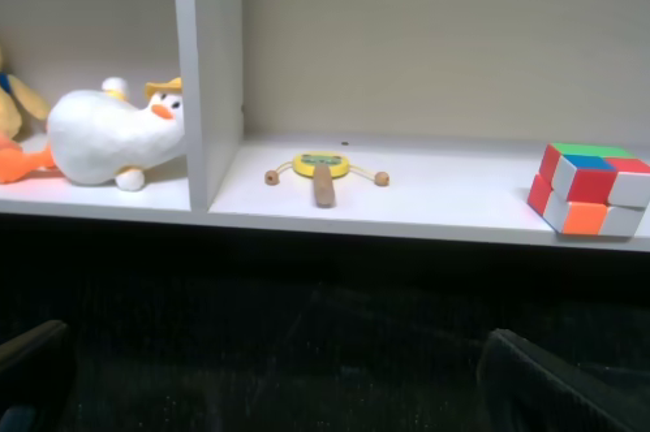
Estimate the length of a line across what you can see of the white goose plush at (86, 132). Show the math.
True span ≈ 7.4 cm
Edges: (86, 90), (86, 184)
Span in the image = 184 - 90 = 94 px
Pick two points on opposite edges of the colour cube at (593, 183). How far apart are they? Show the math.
True span ≈ 6.4 cm
Edges: (589, 234), (597, 146)
Span in the image = √((597 - 589)² + (234 - 146)²) = 88 px
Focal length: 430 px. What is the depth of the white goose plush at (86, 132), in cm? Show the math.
Depth = focal length · true span / span in the image = 430 · 7.4 / 94 = 33.9 cm
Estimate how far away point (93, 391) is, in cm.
28.4
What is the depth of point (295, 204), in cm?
32.4
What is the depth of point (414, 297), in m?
0.37
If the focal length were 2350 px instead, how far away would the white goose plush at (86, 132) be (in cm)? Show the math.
Depth = focal length · true span / span in the image = 2350 · 7.4 / 94 = 185.0 cm
